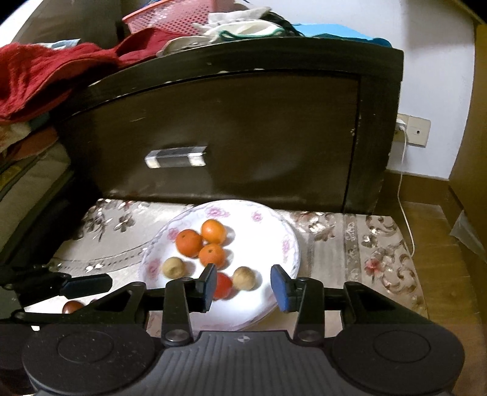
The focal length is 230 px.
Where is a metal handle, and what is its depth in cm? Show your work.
Location: (178, 157)
Endpoints: (175, 147), (176, 167)
Size in pixels = √((176 − 175)² + (167 − 147)²) = 20 px
True size ≈ 2.6 cm
Depth = focal length × true size / size in pixels = 230 × 2.6 / 20 = 29.9 cm
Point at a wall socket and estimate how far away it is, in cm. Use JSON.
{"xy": [418, 127], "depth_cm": 48.7}
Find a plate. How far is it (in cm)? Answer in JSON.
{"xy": [261, 239], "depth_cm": 27.0}
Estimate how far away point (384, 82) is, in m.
0.163
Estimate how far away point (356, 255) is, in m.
0.243
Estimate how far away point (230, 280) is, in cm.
22.0
